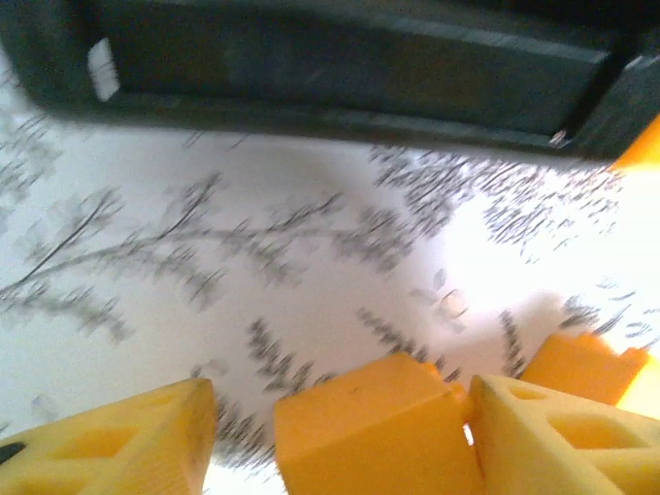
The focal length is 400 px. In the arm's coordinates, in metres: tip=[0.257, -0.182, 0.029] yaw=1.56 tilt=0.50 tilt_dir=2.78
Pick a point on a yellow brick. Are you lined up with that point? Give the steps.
Yellow brick: pixel (383, 442)
Going straight down, the gripper lands at: (341, 395)
Offset right in the picture ≈ 0.006 m
Offset up in the picture ≈ -0.006 m
Picture right, in the arm's axes = (cos(yaw), sin(yaw)) = (cos(1.56), sin(1.56)) = (0.011, 1.000)
Picture up, in the arm's axes = (-sin(yaw), cos(yaw)) = (-1.000, 0.011)
Move = offset right × picture right + offset up × picture up = 0.006 × (0.011, 1.000) + (-0.006) × (-1.000, 0.011) = (0.006, 0.006) m
New position = tip + move = (0.257, -0.182) + (0.006, 0.006) = (0.263, -0.176) m
Length of the move = √(0.006² + 0.006²) = 0.008 m
Lined up (within 0.02 m)? 0.008 < 0.02, so yes
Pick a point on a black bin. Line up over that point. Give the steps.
Black bin: pixel (309, 62)
Going straight down, the gripper lands at: (341, 395)
Offset right in the picture ≈ -0.009 m
Offset up in the picture ≈ 0.067 m
Picture right, in the arm's axes = (cos(yaw), sin(yaw)) = (cos(1.56), sin(1.56)) = (0.011, 1.000)
Picture up, in the arm's axes = (-sin(yaw), cos(yaw)) = (-1.000, 0.011)
Move = offset right × picture right + offset up × picture up = -0.009 × (0.011, 1.000) + 0.067 × (-1.000, 0.011) = (-0.067, -0.008) m
New position = tip + move = (0.257, -0.182) + (-0.067, -0.008) = (0.190, -0.190) m
Length of the move = √((-0.067)² + (-0.008)²) = 0.067 m
Lined up before the move (within 0.02 m)? 0.067 ≥ 0.02, so no
